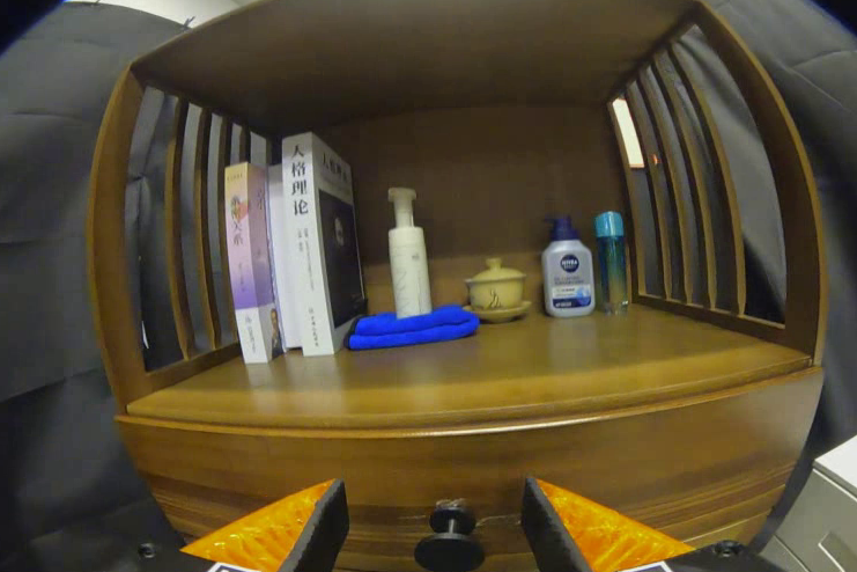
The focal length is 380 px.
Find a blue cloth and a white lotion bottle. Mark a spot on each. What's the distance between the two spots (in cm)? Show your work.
Blue cloth: at (384, 330), depth: about 37.3 cm
White lotion bottle: at (405, 235), depth: about 42.2 cm
Gap in the image plane: about 12.7 cm
Depth gap = 42.2 - 37.3 = 4.9 cm
Straight-line distance = sqrt(gap in the image plane^2 + depth gap^2) = sqrt(12.7^2 + 4.9^2) = 13.6 cm
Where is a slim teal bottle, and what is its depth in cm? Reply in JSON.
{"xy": [611, 266], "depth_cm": 42.6}
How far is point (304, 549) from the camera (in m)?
0.091
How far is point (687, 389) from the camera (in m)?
0.190
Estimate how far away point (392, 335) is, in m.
0.371
